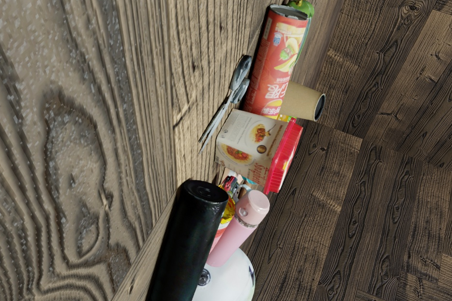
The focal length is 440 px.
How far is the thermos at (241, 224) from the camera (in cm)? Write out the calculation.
Edges: (263, 193), (209, 265)
Actual size across the line of sight ≈ 18.9 cm
Apparent size = √((263 − 209)² + (265 − 193)²) = 90 px
Depth = focal length × actual size ÷ apparent size = 440 × 18.9 ÷ 90 = 92.4 cm
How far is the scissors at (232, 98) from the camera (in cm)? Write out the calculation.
Edges: (250, 55), (200, 154)
Actual size across the line of sight ≈ 17.0 cm
Apparent size = √((250 − 200)² + (154 − 55)²) = 111 px
Depth = focal length × actual size ÷ apparent size = 440 × 17.0 ÷ 111 = 67.4 cm
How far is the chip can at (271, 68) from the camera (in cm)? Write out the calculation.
Edges: (291, 7), (262, 116)
Actual size across the line of sight ≈ 19.9 cm
Apparent size = √((291 − 262)² + (116 − 7)²) = 113 px
Depth = focal length × actual size ÷ apparent size = 440 × 19.9 ÷ 113 = 77.5 cm
